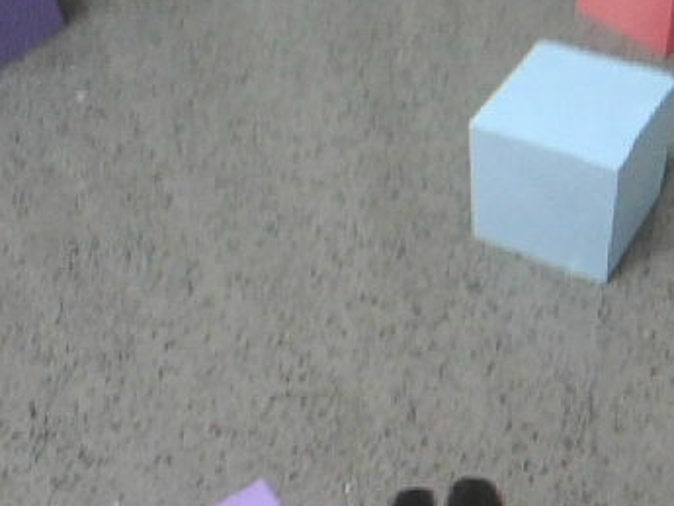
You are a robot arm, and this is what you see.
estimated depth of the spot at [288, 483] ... 13 in.
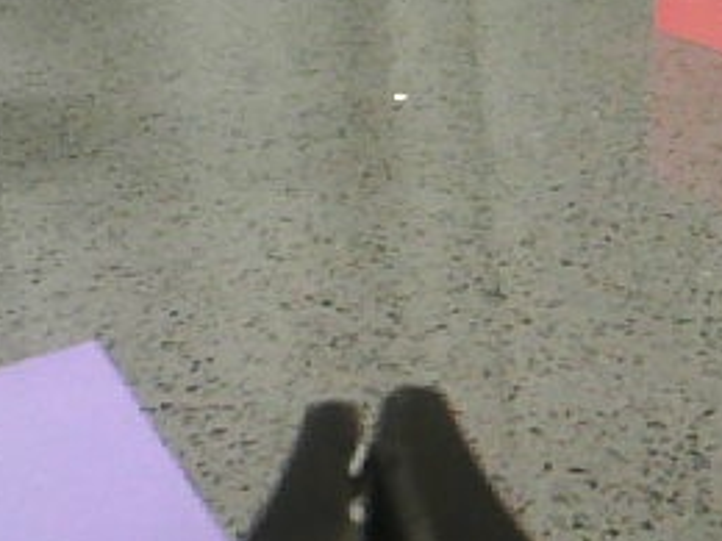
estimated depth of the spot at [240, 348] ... 12 in.
